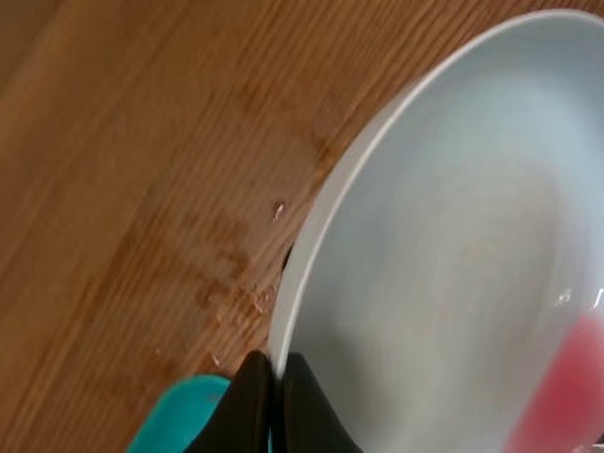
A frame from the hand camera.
From the camera's point of view, is point (68, 279) more than 0.16 m away?
(1) No
(2) Yes
2
Judging from the image, how far is point (322, 433) from point (326, 420)?
0.004 m
Out of point (184, 35) and point (311, 430), which is closer in?
(1) point (311, 430)
(2) point (184, 35)
1
Point (186, 402) or point (282, 402): which one is nearer the camera?
(1) point (186, 402)
(2) point (282, 402)
2
